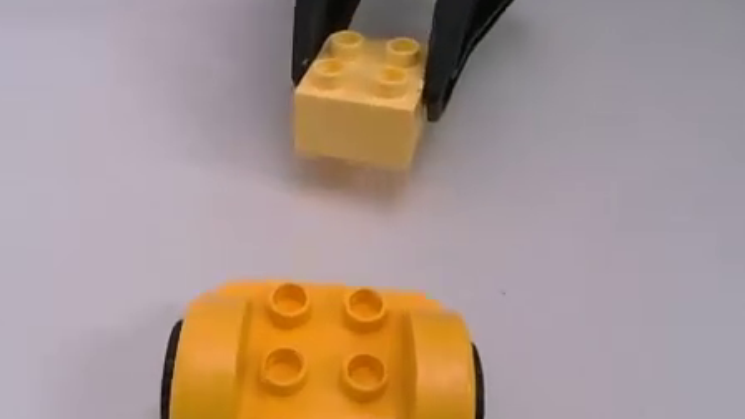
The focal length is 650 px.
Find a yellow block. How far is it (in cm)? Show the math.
Position in the image: (358, 100)
Edges: (297, 90), (420, 106)
Apparent size = √((420 - 297)² + (106 - 90)²) = 124 px
Physical size ≈ 3.3 cm
Depth = focal length · physical size / apparent size = 650 · 3.3 / 124 = 17.3 cm
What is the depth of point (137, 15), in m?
0.250
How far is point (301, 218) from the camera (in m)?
0.188
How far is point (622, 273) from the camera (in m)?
0.184
